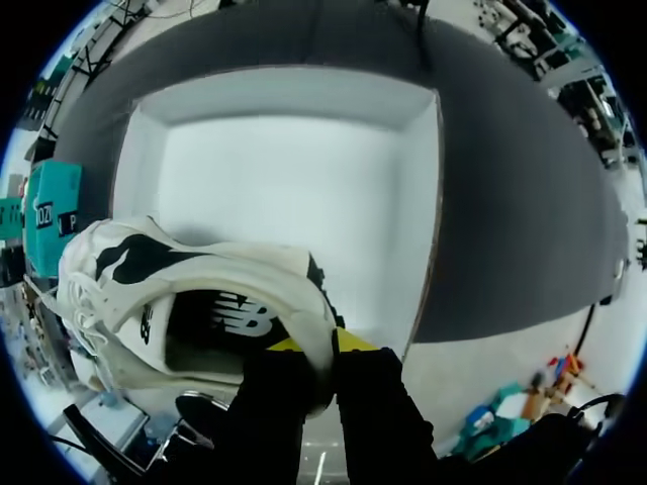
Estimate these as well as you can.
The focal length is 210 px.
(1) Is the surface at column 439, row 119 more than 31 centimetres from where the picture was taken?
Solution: No.
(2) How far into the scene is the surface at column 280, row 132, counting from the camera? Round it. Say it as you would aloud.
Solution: Twenty-five centimetres.
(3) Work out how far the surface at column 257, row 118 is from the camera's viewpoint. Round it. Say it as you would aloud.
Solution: Twenty-five centimetres.
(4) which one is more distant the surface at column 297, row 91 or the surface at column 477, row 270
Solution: The surface at column 477, row 270.
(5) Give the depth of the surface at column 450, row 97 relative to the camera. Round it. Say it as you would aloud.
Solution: Twenty-four centimetres.
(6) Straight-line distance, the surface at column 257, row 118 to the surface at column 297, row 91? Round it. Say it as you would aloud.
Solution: Nine centimetres.
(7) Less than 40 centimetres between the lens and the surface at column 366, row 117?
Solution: Yes.
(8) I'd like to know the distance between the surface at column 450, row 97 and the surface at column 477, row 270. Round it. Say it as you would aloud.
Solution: Twenty-nine centimetres.
